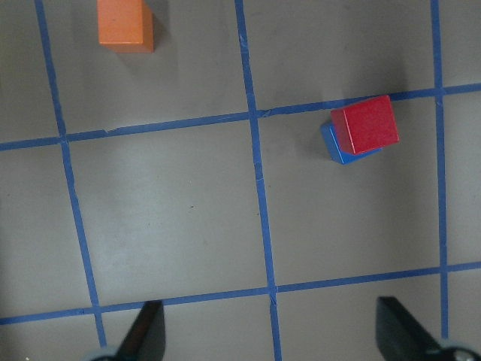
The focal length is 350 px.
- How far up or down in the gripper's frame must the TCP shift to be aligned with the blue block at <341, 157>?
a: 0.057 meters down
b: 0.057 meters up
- b: 0.057 meters up
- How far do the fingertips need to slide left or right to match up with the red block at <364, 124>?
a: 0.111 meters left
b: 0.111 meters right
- b: 0.111 meters right
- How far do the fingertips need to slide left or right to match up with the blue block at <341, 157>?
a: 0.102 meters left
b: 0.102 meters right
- b: 0.102 meters right
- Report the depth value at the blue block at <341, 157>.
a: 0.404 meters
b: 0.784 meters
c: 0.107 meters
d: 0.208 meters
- a: 0.404 meters
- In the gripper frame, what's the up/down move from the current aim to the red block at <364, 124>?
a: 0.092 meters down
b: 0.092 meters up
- b: 0.092 meters up
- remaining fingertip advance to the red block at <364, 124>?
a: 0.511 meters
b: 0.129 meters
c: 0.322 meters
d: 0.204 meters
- d: 0.204 meters
